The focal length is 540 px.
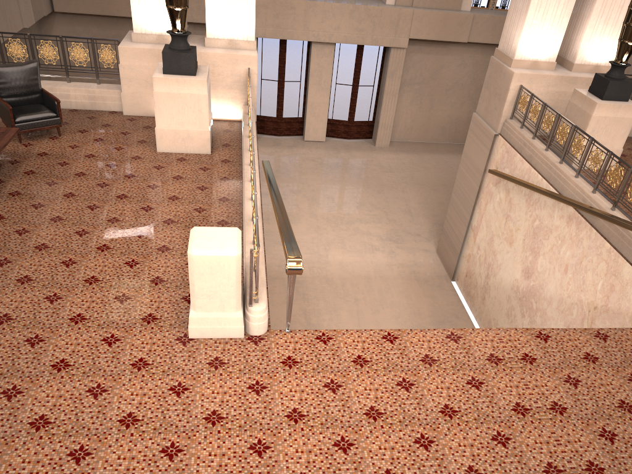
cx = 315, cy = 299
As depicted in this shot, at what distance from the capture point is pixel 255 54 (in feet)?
25.9

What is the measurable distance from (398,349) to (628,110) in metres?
5.69

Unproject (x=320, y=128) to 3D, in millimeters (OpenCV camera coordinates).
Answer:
(115, -4915, 15652)

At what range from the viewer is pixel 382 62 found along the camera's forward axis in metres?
15.1

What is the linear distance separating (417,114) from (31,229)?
43.1 feet

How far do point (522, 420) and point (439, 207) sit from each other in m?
9.88

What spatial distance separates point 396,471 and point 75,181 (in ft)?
16.5

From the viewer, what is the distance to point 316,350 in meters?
4.41

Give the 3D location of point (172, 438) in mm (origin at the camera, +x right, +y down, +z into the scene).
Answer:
(-951, 922, 3604)

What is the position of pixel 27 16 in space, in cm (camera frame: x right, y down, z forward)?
(-619, -607, 1167)

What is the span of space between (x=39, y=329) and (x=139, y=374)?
98cm

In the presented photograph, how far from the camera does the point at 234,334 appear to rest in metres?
4.42

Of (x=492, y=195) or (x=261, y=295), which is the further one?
(x=492, y=195)

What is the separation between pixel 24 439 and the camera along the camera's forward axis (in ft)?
11.5

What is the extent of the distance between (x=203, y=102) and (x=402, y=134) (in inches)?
422

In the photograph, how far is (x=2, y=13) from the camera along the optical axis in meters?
10.6

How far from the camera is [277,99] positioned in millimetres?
15278

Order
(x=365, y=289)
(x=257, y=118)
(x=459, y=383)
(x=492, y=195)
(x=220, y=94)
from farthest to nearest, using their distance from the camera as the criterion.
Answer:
(x=257, y=118)
(x=365, y=289)
(x=492, y=195)
(x=220, y=94)
(x=459, y=383)

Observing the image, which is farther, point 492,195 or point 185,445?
point 492,195

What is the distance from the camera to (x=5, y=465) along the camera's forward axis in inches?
131

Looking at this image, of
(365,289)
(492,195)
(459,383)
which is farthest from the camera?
(365,289)

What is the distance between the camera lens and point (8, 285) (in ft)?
15.5

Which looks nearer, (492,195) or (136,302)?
(136,302)
